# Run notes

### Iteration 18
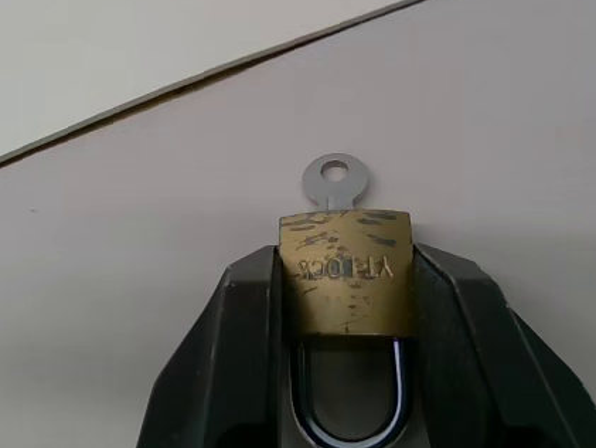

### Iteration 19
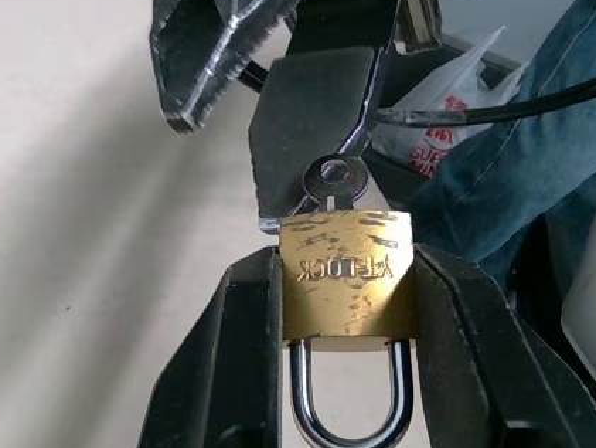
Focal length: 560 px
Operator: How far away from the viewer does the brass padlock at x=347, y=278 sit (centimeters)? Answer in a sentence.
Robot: The estimated depth of the brass padlock at x=347, y=278 from the camera is 8.9 cm.
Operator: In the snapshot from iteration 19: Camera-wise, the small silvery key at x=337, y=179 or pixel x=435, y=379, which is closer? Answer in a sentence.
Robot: The nearer to the camera, of the small silvery key at x=337, y=179 and pixel x=435, y=379, is pixel x=435, y=379.
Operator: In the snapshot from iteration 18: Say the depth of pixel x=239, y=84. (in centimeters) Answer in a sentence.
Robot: The distance from the camera to pixel x=239, y=84 is 12.4 cm.
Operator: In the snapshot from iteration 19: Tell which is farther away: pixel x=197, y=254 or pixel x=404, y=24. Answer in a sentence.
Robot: Comparing how far pixel x=197, y=254 and pixel x=404, y=24 are from the camera, the farther is pixel x=197, y=254.
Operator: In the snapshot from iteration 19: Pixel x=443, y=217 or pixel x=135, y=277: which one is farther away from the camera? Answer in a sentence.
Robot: Of the pair pixel x=443, y=217 and pixel x=135, y=277, the one farther out is pixel x=443, y=217.
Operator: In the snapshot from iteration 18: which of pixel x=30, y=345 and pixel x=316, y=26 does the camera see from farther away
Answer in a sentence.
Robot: As for pixel x=30, y=345 and pixel x=316, y=26, the farther away is pixel x=316, y=26.
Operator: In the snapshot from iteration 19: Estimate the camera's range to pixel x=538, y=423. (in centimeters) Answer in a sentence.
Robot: The camera sees pixel x=538, y=423 at a depth of 6.0 cm.
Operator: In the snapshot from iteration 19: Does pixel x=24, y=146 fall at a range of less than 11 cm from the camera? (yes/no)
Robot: No.
